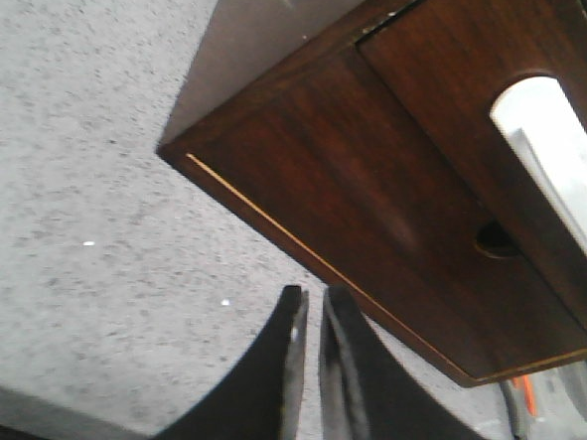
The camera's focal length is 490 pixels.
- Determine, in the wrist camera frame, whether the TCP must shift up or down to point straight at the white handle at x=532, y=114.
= up
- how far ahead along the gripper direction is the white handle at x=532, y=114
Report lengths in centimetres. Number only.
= 11.2
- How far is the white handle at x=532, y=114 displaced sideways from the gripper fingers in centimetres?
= 9.5 right
